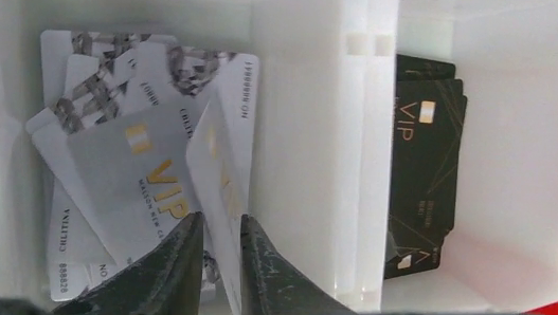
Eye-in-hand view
Q: distance between the spot at pixel 452,165 and the spot at pixel 529,181, in meters?
=> Roughly 0.041 m
Is the spot at pixel 158,51 further away from the camera than the spot at pixel 529,181?
=> No
distance from the spot at pixel 259,95 to the spot at pixel 293,123, in meters?
=> Roughly 0.034 m
Can you estimate how far the spot at pixel 158,51 is from the spot at pixel 130,197, in meters?
=> Roughly 0.062 m
What distance is the spot at pixel 352,212 from the camera at, in meters?
=> Roughly 0.158 m
So how far away from us is the spot at pixel 293,123 in this picture, in meters?
=> Roughly 0.180 m
What's the range from the camera to the spot at pixel 452,165, in meters?
=> Roughly 0.259 m
